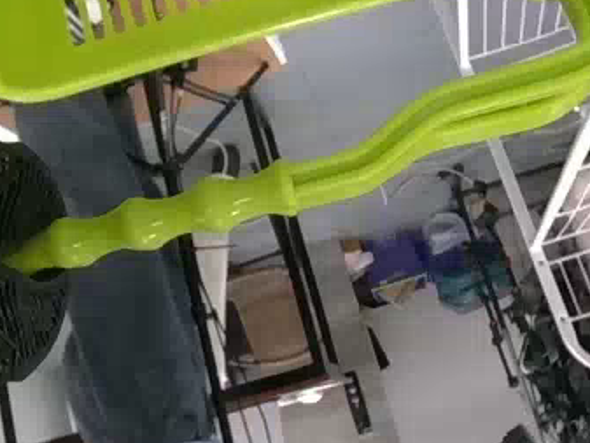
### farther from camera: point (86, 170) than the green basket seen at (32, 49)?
Yes.

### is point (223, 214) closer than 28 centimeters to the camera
Yes.

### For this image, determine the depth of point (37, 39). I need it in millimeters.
It's 316 millimeters away.

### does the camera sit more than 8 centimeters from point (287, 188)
Yes.

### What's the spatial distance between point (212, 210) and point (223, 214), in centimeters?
Close to 0.3 centimeters.

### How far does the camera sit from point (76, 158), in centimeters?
It's 134.6 centimeters away.

